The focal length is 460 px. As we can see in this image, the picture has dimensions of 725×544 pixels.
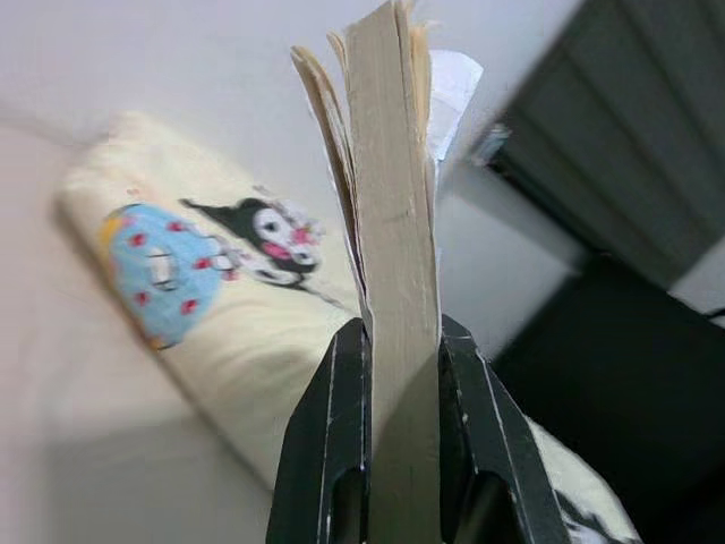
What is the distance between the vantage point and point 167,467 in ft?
1.087

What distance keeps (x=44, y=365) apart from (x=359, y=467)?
14.69 inches

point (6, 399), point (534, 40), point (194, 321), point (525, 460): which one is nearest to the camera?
point (525, 460)

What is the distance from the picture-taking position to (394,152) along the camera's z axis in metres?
0.105

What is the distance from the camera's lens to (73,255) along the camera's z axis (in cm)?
47.2

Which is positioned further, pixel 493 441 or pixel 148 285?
pixel 148 285

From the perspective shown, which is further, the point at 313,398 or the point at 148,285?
the point at 148,285

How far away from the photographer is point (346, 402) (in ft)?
0.234

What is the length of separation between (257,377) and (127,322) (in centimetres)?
14.7

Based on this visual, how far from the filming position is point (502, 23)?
85.8 centimetres

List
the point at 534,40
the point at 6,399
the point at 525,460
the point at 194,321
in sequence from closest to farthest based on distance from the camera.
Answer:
the point at 525,460
the point at 6,399
the point at 194,321
the point at 534,40

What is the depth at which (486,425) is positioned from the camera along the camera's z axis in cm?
6.9

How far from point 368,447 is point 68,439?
1.042 feet

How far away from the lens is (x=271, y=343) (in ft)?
1.326

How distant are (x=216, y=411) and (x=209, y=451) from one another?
0.038 m

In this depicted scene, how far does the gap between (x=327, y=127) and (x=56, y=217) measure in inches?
20.55

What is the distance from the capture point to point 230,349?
40.3 cm

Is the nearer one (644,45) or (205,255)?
(205,255)

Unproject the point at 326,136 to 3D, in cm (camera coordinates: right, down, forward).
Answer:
(-1.0, -3.3, 11.5)

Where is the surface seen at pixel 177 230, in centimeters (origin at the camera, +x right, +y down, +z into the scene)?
(-19.2, -3.9, 46.3)

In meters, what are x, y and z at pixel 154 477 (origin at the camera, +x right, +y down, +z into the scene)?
(-0.148, 0.145, 0.319)

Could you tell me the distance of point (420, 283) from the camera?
3.52 inches

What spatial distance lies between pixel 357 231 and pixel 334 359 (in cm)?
3.0
